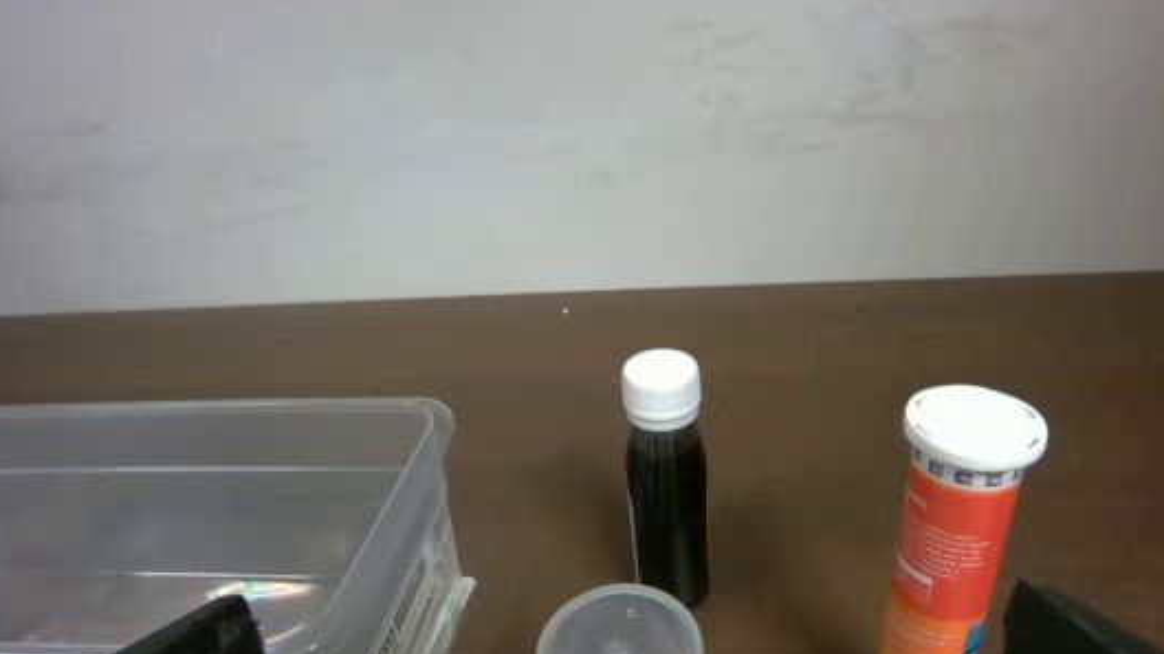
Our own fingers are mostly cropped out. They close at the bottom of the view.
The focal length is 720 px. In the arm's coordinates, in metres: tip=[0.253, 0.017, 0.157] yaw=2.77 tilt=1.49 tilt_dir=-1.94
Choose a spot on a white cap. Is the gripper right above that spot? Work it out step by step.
White cap: at (661, 382)
Spot straight below the gripper: below the picture
Offset right in the picture ≈ 0.016 m
Offset up in the picture ≈ 0.166 m
Picture right, in the arm's axes = (cos(yaw), sin(yaw)) = (cos(2.77), sin(2.77)) = (-0.932, 0.363)
Picture up, in the arm's axes = (-sin(yaw), cos(yaw)) = (-0.363, -0.932)
Move = offset right × picture right + offset up × picture up = 0.016 × (-0.932, 0.363) + 0.166 × (-0.363, -0.932) = (-0.075, -0.149) m
Target = tip + move = (0.253, 0.017) + (-0.075, -0.149) = (0.178, -0.132) m
Distance to move = √((-0.075)² + (-0.149)²) = 0.167 m
Lined up (within 0.02 m)? 0.167 ≥ 0.02, so no
